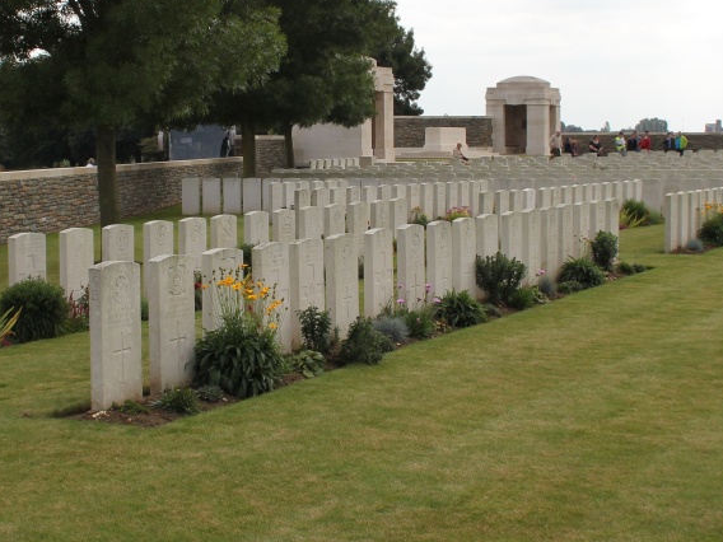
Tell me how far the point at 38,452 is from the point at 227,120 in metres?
22.3

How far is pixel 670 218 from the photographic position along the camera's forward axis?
1563 centimetres

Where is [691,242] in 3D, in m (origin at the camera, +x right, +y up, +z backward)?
(4.57, 0.40, -15.82)

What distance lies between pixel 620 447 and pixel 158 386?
2.80 meters

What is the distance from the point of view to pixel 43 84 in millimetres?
16681

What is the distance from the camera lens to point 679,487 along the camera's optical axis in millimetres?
5499

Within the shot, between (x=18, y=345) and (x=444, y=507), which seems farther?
(x=18, y=345)

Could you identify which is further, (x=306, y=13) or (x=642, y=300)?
(x=306, y=13)

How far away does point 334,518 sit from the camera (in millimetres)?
5038

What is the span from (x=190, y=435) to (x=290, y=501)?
123cm

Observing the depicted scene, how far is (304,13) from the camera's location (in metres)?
26.1

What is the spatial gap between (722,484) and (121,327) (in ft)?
11.2

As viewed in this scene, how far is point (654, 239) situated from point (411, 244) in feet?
27.5

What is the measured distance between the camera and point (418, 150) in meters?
52.9

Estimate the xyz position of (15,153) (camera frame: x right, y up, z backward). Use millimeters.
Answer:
(-17326, 5890, -55821)

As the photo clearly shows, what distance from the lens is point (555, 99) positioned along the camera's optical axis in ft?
191

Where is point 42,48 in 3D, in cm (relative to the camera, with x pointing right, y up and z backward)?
(-503, 350, -1750)

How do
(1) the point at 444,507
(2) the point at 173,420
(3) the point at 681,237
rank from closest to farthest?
(1) the point at 444,507 → (2) the point at 173,420 → (3) the point at 681,237

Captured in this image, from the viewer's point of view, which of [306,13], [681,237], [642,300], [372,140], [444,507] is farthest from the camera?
[372,140]

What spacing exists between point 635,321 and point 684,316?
1.84ft

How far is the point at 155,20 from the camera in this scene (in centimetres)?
1560

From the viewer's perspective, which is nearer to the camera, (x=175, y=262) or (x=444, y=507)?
(x=444, y=507)

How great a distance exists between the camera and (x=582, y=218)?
1355 centimetres
